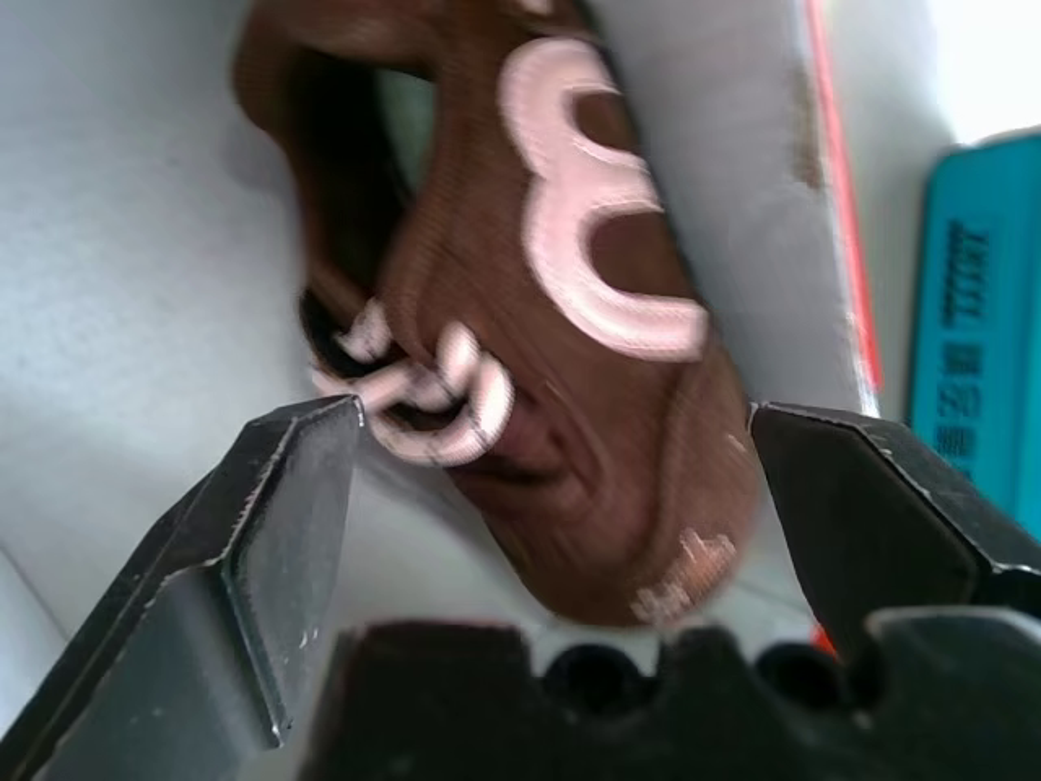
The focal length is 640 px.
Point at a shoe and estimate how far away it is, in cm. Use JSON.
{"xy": [514, 324], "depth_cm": 11.7}
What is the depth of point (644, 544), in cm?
13.2
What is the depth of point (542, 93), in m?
0.120
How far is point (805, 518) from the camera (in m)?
0.090
